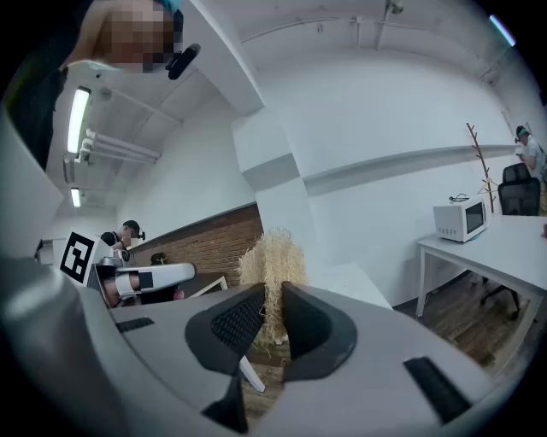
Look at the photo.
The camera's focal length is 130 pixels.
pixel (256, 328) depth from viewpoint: 0.084 m
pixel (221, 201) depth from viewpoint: 1.189 m
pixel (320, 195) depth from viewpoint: 1.050 m
